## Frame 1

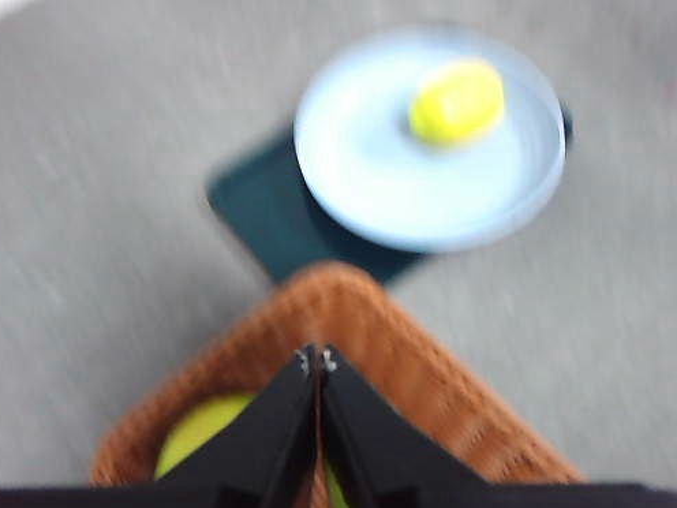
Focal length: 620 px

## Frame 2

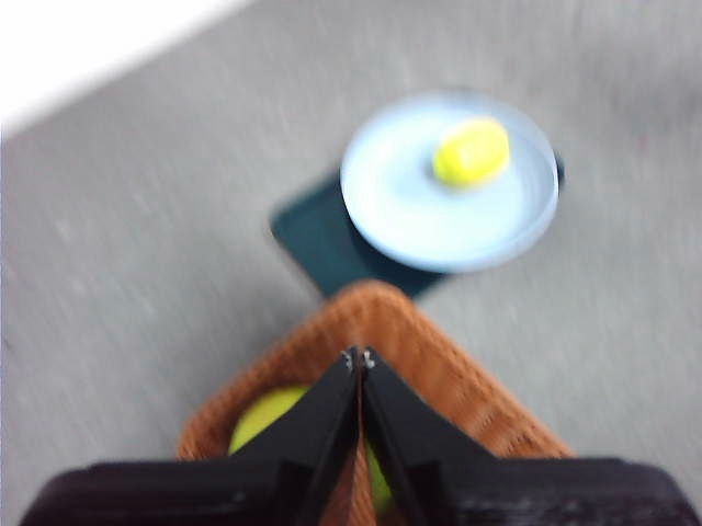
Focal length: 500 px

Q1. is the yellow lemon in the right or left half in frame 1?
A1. right

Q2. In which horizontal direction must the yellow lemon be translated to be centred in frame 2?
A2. left

